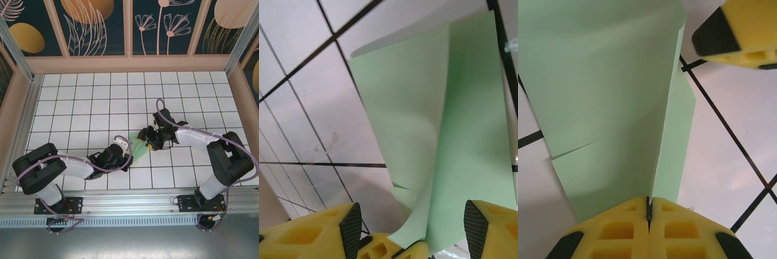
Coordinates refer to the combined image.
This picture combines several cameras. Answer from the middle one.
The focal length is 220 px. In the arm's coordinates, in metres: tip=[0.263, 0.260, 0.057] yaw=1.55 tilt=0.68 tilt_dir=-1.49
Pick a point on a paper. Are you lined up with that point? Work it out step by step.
Paper: at (451, 142)
Going straight down, the gripper lands at: (461, 161)
Offset right in the picture ~ -0.006 m
Offset up in the picture ~ 0.010 m
Picture right, in the arm's axes = (cos(yaw), sin(yaw)) = (cos(1.55), sin(1.55)) = (0.021, 1.000)
Picture up, in the arm's axes = (-sin(yaw), cos(yaw)) = (-1.000, 0.021)
Move = offset right * picture right + offset up * picture up = -0.006 * (0.021, 1.000) + 0.010 * (-1.000, 0.021) = (-0.010, -0.006) m
New position = tip + move = (0.263, 0.260) + (-0.010, -0.006) = (0.253, 0.254) m
Length of the move = sqrt((-0.010)**2 + (-0.006)**2) = 0.012 m
Lined up (within 0.02 m)? 0.012 < 0.02, so yes
